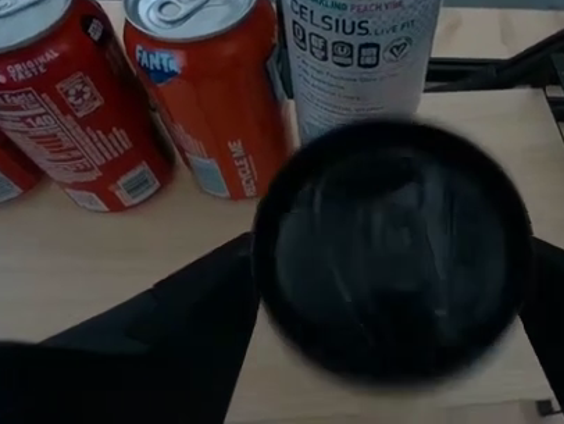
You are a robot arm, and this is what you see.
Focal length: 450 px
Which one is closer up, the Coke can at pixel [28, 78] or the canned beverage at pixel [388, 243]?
the canned beverage
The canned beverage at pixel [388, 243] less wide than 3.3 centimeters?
no
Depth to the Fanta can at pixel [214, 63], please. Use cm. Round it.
18 centimeters
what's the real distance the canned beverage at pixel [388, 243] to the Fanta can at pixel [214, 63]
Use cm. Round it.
12 centimeters
